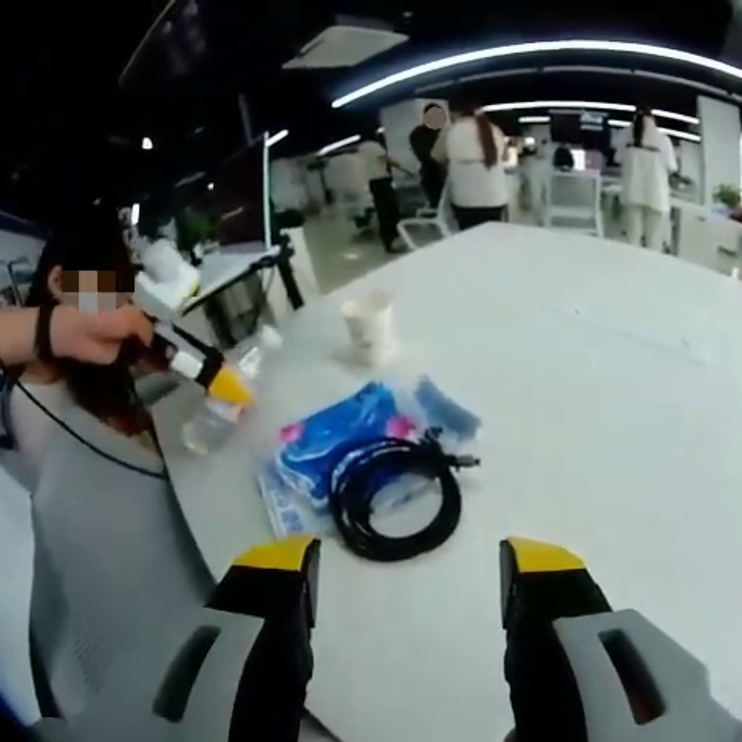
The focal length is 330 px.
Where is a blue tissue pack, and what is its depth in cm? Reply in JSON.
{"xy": [313, 444], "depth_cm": 30.5}
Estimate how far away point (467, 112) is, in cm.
156.2
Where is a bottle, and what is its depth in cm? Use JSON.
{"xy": [243, 371], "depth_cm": 32.8}
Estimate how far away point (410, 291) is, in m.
0.634
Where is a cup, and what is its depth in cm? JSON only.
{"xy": [374, 325], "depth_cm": 40.1}
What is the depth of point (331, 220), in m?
4.422
